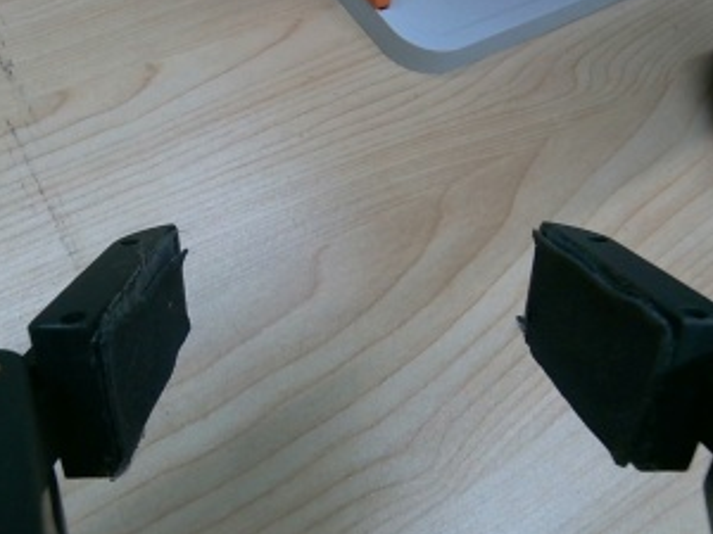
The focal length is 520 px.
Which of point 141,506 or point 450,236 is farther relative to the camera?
point 450,236

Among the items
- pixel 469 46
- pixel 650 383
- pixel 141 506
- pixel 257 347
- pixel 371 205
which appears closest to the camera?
pixel 650 383

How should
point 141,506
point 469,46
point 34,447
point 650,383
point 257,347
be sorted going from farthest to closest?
point 469,46 > point 257,347 > point 141,506 > point 650,383 > point 34,447

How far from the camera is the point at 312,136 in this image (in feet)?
0.630

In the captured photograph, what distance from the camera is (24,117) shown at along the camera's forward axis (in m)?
0.170

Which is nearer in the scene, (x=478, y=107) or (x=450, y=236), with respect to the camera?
(x=450, y=236)

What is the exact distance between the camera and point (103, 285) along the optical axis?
0.079 meters

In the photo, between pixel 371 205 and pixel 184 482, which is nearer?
pixel 184 482

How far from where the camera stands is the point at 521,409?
0.164 metres

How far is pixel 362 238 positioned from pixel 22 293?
0.107 meters

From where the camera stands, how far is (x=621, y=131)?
0.743 feet

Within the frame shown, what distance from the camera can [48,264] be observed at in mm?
151

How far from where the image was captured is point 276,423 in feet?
0.481

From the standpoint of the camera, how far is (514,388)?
0.548 feet

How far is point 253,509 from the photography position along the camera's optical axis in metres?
0.136

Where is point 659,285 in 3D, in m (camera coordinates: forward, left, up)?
(0.081, -0.046, -0.003)

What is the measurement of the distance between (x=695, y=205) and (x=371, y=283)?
143 millimetres

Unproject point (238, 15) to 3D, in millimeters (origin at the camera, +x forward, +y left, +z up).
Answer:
(210, 49, 104)

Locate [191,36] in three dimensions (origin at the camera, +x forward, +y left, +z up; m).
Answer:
(0.200, 0.065, 0.091)

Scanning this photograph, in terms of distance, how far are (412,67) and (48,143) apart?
0.142 meters

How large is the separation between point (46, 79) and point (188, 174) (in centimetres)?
6.5

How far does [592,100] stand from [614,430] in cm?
18.7

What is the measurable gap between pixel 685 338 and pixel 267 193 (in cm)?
13.4
